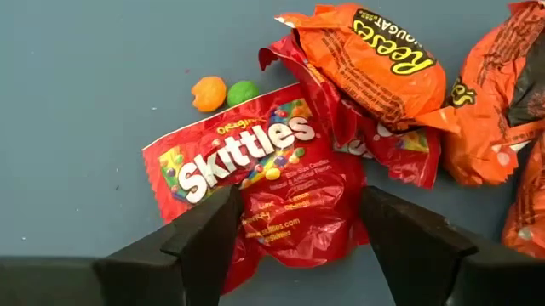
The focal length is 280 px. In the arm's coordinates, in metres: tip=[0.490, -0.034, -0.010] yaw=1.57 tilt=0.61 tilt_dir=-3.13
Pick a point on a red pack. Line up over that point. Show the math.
Red pack: pixel (258, 147)
Going straight down, the gripper lands at: (300, 203)
Gap right in the picture ~ -0.016 m
Gap up in the picture ~ 0.019 m
Picture right, in the arm's axes = (cos(yaw), sin(yaw)) = (cos(1.57), sin(1.57)) = (0.001, 1.000)
Picture up, in the arm's axes = (-sin(yaw), cos(yaw)) = (-1.000, 0.001)
Move = gap right * picture right + gap up * picture up = -0.016 * (0.001, 1.000) + 0.019 * (-1.000, 0.001) = (-0.019, -0.016) m
New position = tip + move = (0.490, -0.034) + (-0.019, -0.016) = (0.471, -0.050) m
Distance to move = sqrt((-0.019)**2 + (-0.016)**2) = 0.025 m
Already lined up (within 0.02 m)? 0.025 >= 0.02, so no
